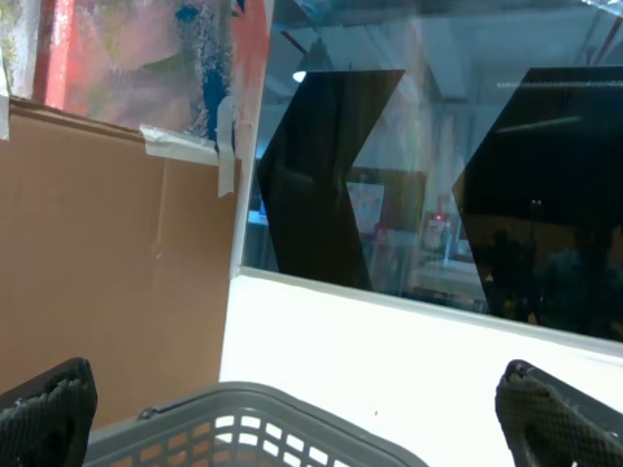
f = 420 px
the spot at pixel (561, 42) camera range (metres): 0.698
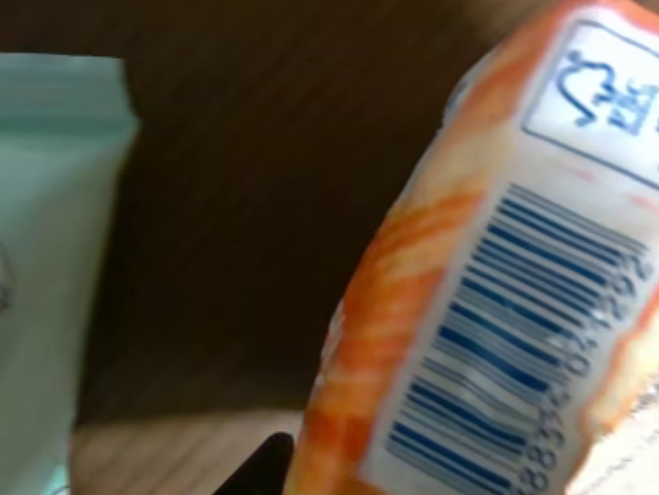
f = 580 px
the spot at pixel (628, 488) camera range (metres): 0.117
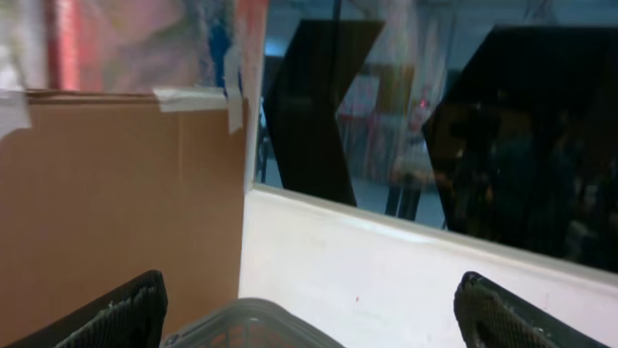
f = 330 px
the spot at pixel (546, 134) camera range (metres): 0.606
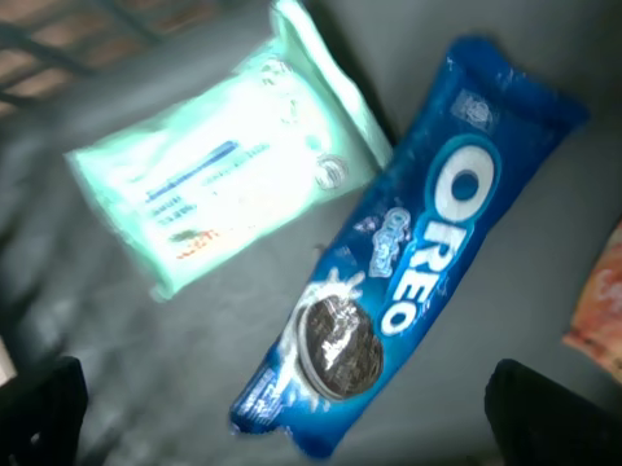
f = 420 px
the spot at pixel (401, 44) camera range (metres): 0.188
